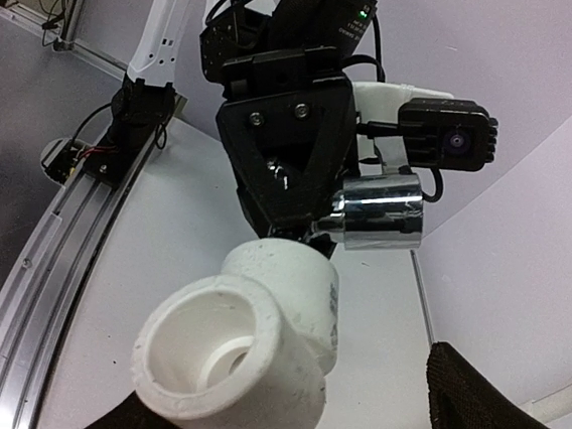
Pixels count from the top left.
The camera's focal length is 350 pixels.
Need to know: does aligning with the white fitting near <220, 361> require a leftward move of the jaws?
yep
